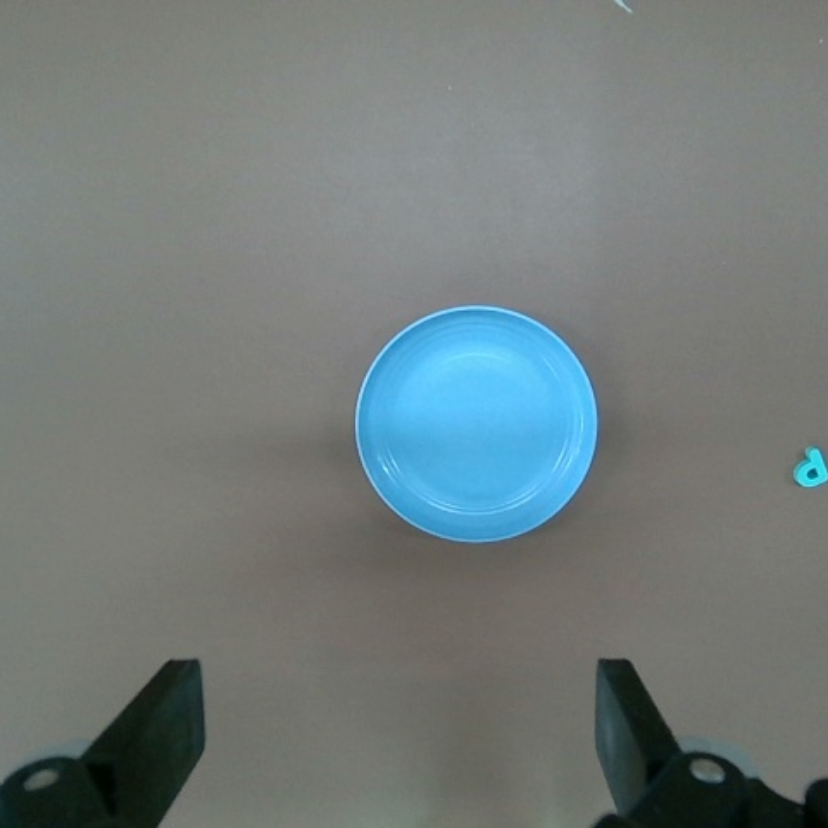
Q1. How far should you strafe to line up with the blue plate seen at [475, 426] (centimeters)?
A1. right by 3.6 centimeters

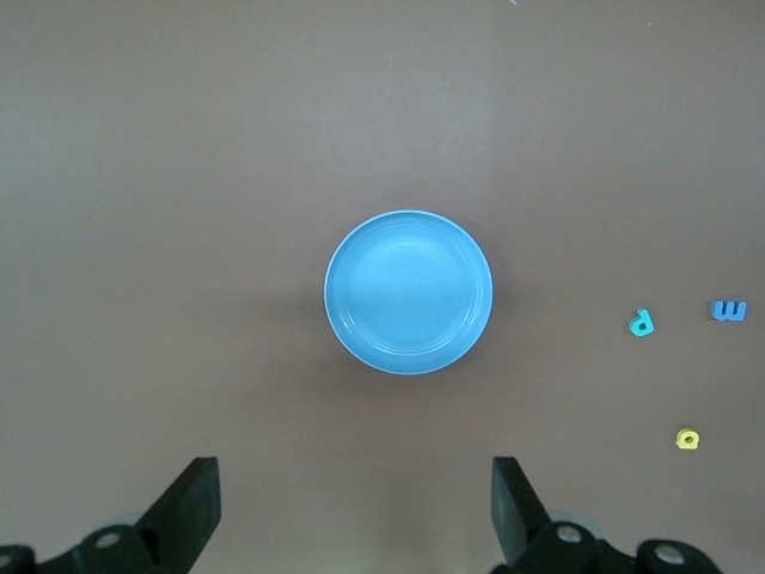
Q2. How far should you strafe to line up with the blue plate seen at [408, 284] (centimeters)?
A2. right by 3.6 centimeters

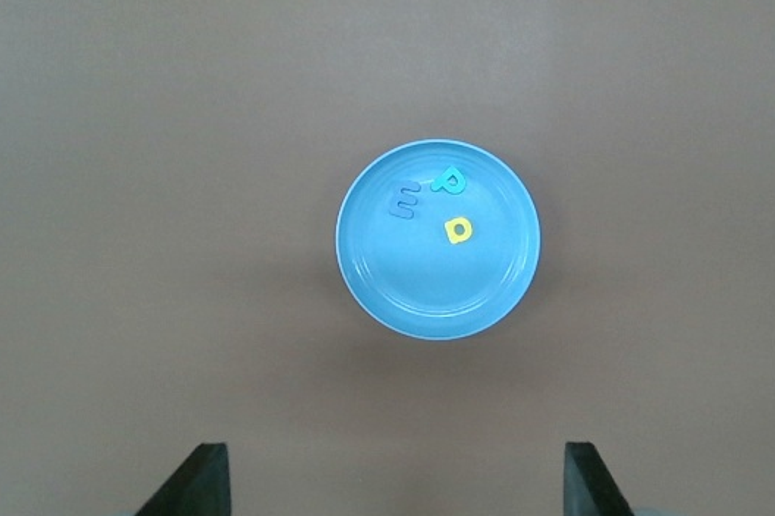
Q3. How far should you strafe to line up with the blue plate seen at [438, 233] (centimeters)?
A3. right by 1.3 centimeters

